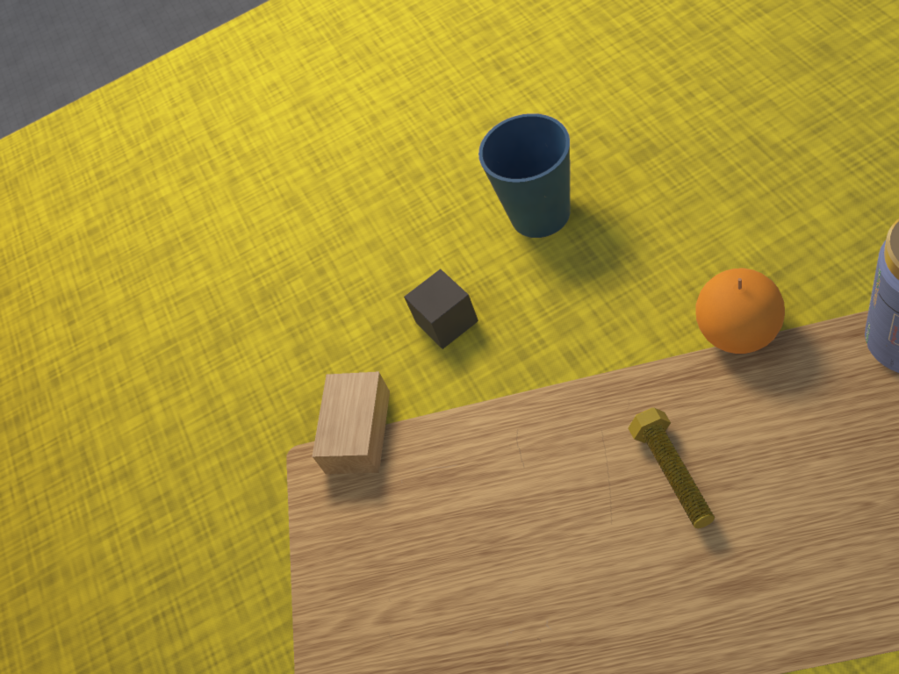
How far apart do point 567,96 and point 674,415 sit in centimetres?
35.1

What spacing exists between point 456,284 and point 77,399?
1.140 feet

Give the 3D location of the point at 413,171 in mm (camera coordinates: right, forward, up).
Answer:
(-33, 929, 152)

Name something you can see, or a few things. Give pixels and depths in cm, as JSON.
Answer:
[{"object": "bolt", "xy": [671, 464], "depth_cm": 69.0}, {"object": "cup", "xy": [526, 158], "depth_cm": 84.7}]

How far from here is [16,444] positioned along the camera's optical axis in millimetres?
860

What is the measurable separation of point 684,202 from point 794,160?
0.318 ft

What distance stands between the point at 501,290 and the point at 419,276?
0.075m

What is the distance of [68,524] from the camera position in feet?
2.633

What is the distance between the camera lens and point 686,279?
0.794 meters

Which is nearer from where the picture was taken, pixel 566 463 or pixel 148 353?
pixel 566 463

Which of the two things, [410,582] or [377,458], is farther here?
[377,458]

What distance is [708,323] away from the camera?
2.358ft

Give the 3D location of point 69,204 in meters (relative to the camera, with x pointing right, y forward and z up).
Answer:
(-0.381, 1.015, 0.134)

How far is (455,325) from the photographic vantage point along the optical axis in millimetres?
801

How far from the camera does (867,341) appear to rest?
0.715 meters

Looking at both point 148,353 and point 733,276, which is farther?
point 148,353

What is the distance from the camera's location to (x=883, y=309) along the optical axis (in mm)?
666

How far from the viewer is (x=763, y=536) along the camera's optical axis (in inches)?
26.28
